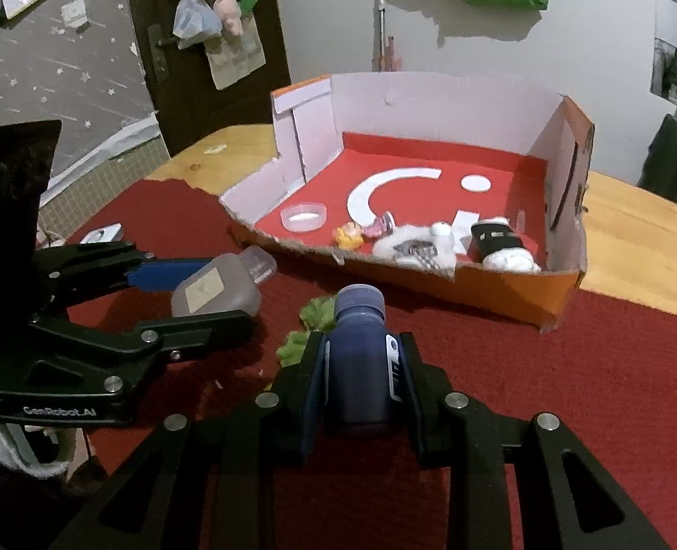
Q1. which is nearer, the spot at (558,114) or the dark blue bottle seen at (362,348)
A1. The dark blue bottle seen at (362,348) is closer.

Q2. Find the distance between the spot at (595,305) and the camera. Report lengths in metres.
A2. About 0.167 m.

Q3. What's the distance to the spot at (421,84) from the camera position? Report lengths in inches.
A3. I'd estimate 11.3 in.

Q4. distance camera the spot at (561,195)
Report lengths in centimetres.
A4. That's 20.9 cm.

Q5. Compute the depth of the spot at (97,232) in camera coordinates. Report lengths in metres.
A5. The camera is 0.346 m from the spot at (97,232).

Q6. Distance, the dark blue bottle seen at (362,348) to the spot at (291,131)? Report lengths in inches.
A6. ~11.0 in

